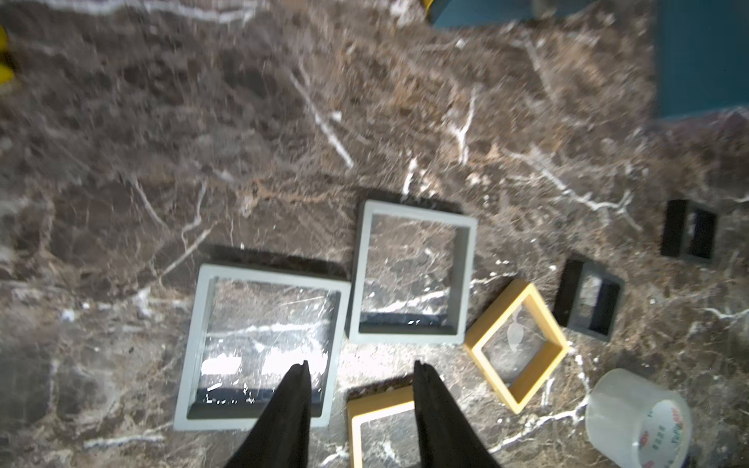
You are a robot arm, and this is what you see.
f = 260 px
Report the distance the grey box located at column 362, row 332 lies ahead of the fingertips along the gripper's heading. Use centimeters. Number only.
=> 9.7
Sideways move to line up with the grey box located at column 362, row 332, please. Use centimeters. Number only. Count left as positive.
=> +0.4
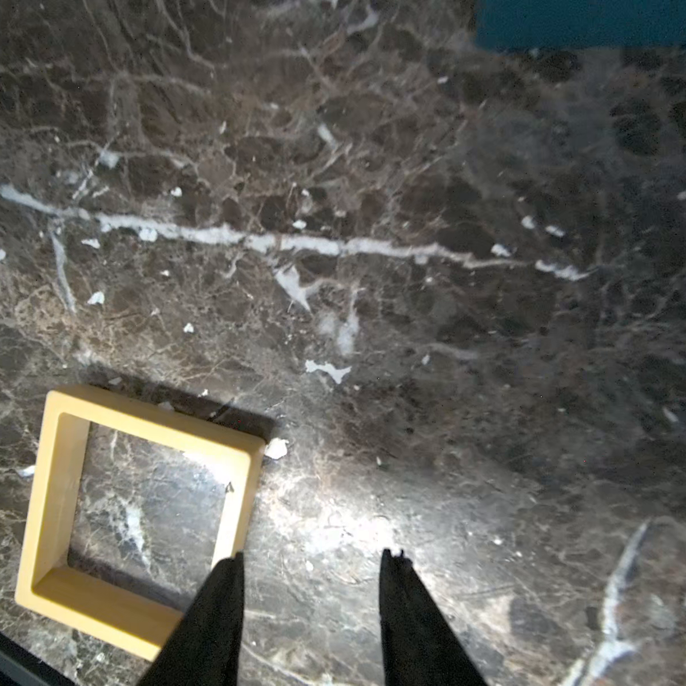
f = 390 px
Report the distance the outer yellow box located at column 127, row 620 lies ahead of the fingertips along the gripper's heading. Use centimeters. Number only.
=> 3.5
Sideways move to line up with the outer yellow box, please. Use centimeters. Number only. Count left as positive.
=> +7.6
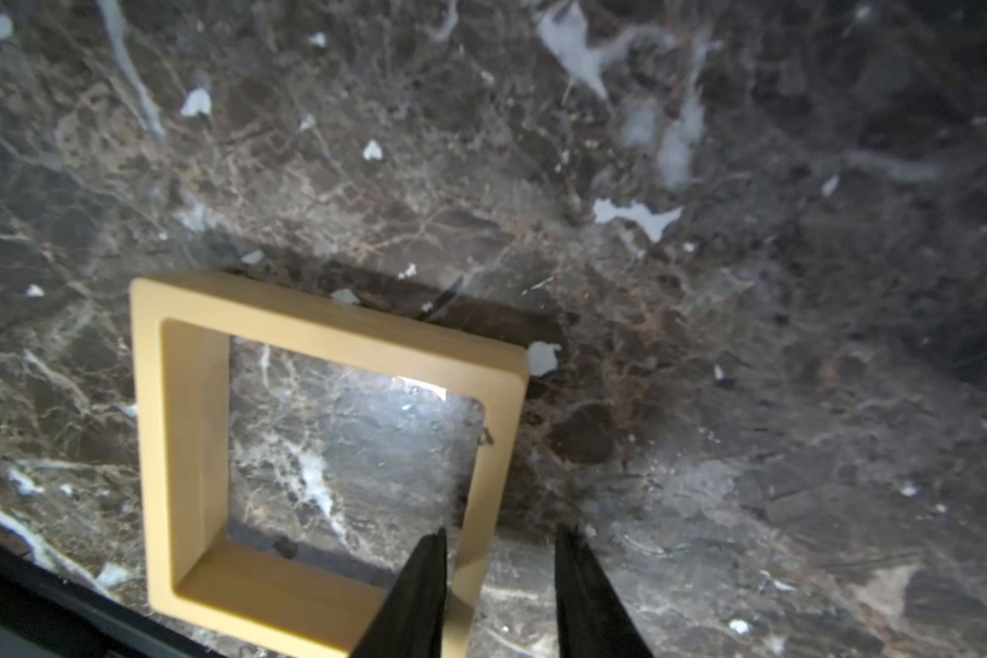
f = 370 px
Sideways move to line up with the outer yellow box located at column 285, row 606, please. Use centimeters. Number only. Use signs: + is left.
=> +6.1
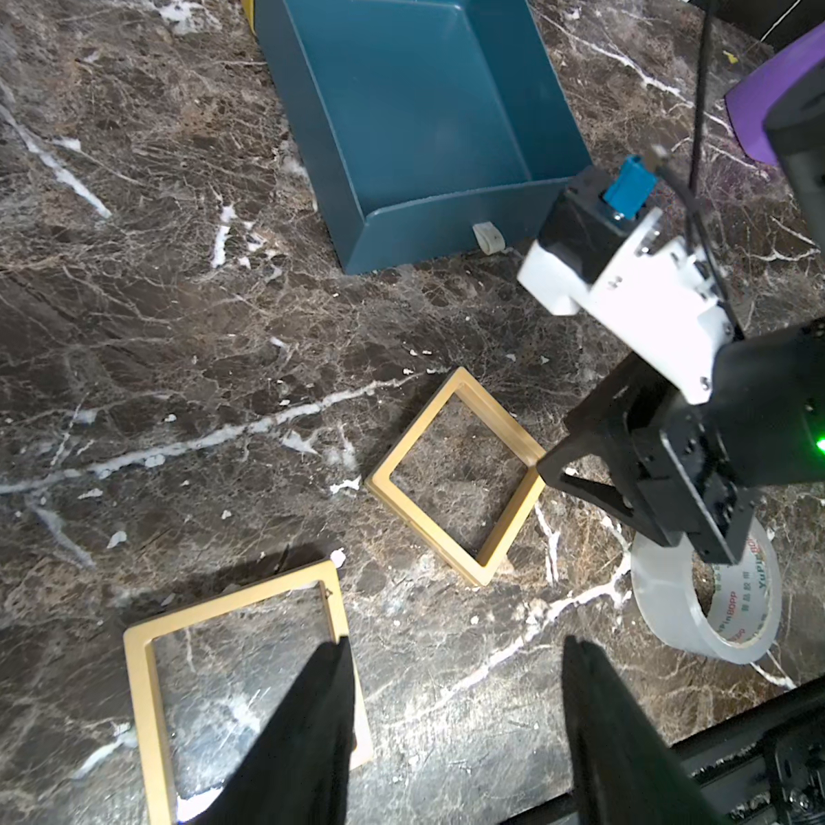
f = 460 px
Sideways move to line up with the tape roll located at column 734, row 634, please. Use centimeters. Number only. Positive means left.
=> -18.4
